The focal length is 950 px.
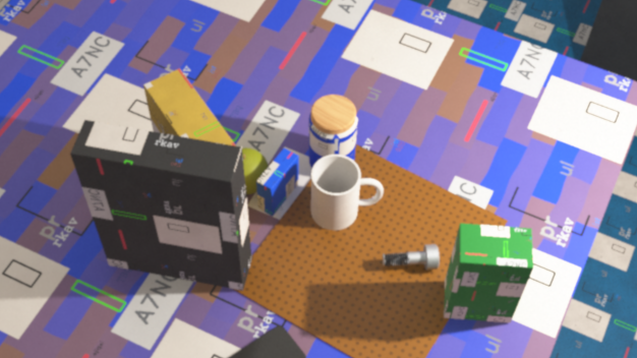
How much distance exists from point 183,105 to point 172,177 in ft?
0.602

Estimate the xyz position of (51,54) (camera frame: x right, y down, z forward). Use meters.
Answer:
(-0.468, -0.218, 1.681)

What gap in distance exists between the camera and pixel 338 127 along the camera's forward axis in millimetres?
1433

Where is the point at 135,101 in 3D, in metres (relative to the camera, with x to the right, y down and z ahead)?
(-0.310, -0.132, 1.625)

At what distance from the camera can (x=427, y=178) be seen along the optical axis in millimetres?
1545

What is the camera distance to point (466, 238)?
4.211ft

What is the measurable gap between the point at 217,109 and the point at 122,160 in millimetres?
437

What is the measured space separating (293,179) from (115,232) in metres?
0.300

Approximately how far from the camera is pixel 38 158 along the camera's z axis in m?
1.556

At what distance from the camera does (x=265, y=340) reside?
54.07 inches

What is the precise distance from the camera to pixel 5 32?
1708 millimetres

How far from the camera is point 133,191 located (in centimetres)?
124.8

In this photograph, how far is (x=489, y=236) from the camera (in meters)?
1.286

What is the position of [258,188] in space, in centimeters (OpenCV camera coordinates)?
(-9.1, 1.5, 145.6)

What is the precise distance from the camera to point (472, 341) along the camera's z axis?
4.546 feet
